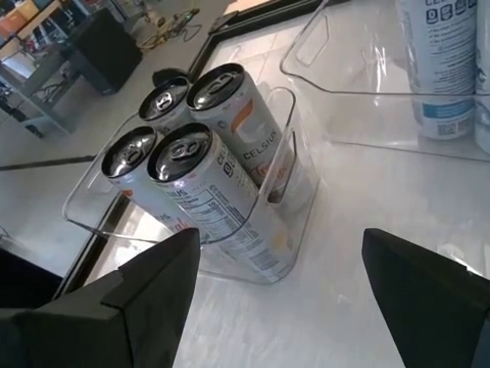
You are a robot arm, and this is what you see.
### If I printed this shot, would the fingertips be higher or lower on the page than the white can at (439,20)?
In the shot, the fingertips appear lower than the white can at (439,20).

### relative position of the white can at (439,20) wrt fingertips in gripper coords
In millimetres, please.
Move the gripper 117 mm to the right, 86 mm up and 157 mm forward.

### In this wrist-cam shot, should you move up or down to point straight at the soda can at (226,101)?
The gripper should go up.

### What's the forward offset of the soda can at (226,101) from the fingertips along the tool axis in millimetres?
Estimated 154 mm.

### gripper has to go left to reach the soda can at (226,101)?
yes

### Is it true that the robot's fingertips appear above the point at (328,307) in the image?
Yes.

